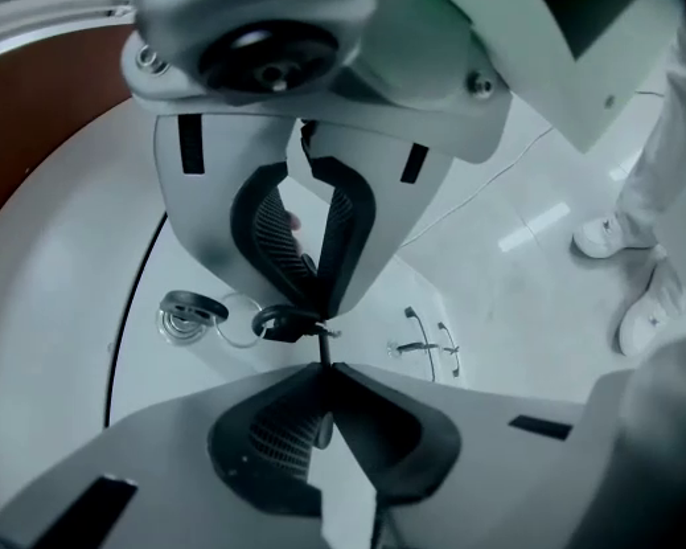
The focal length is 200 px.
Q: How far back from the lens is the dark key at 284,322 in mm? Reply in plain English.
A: The camera is 88 mm from the dark key at 284,322.
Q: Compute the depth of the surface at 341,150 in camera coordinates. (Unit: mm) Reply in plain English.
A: Looks like 68 mm.
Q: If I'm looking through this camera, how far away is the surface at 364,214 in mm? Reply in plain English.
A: Approximately 93 mm.
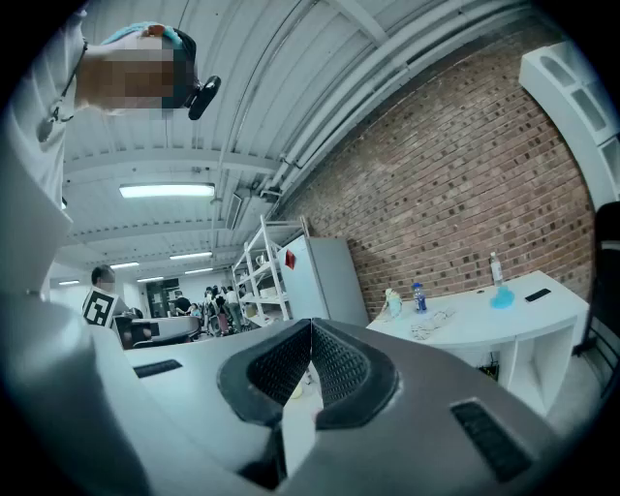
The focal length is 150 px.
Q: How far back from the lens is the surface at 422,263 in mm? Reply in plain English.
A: The camera is 985 mm from the surface at 422,263.
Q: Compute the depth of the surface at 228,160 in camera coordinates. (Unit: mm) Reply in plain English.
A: Looks like 1499 mm.
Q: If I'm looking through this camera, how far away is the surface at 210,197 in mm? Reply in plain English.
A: Approximately 2248 mm.
